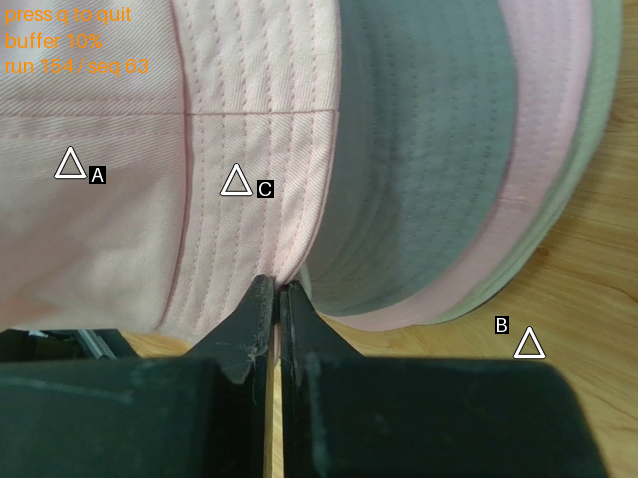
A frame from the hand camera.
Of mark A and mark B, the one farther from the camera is mark B.
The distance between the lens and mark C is 13.1 centimeters.
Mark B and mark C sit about 22.9 centimeters from each other.
